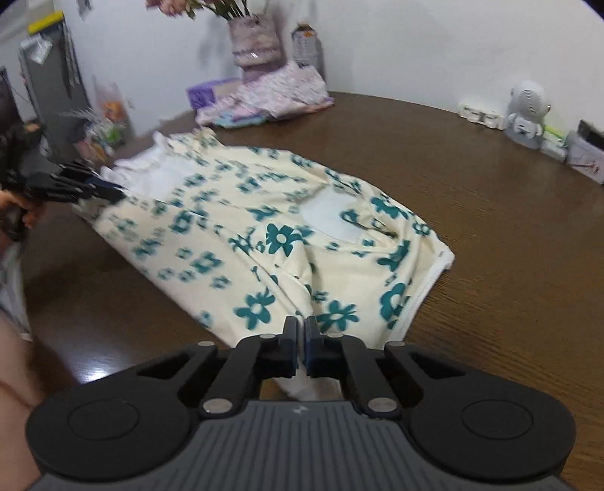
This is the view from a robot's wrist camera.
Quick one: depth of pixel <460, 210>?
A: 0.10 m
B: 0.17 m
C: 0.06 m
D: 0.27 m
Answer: D
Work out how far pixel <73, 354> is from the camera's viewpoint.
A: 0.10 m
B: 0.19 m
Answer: B
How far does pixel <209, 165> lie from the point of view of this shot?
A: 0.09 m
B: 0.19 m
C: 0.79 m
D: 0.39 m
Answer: D
